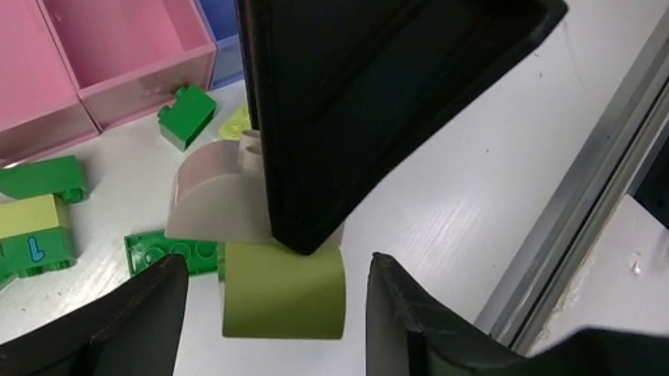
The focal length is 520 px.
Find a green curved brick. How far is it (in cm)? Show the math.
Pixel: (59, 176)
Edge pixels: (2, 191), (84, 176)
Size in pixels = sqrt((84 - 2)^2 + (191 - 176)^2) = 83 px
Physical size: about 4.4 cm
Depth = focal length * physical size / size in pixels = 520 * 4.4 / 83 = 27.6 cm
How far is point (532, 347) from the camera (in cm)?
36.2
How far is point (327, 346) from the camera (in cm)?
34.0
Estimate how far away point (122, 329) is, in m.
0.09
